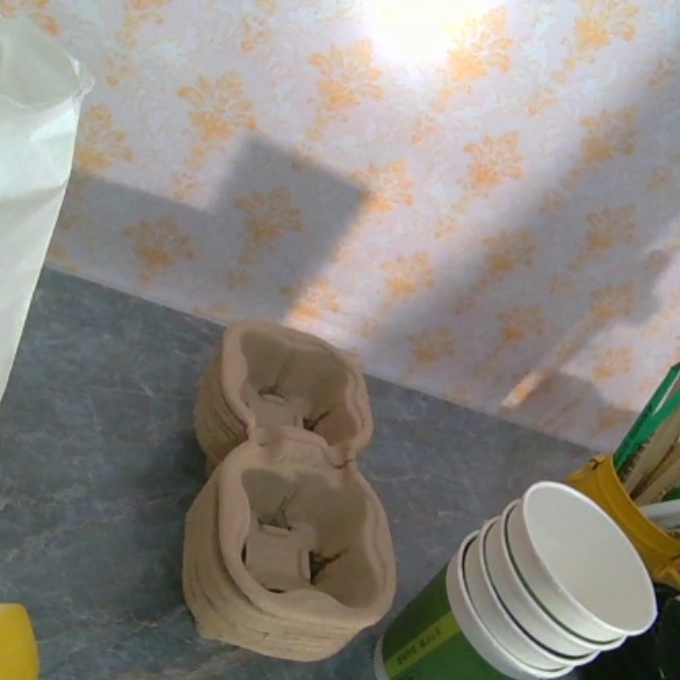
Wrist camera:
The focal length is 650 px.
If the camera were rotated 180 degrees about its viewing axis, would the paper cup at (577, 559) appear to the right of the gripper?
1) yes
2) no
2
Would a small pan to the left move the paper cup closer to the edge of the picture?
1) no
2) yes
2
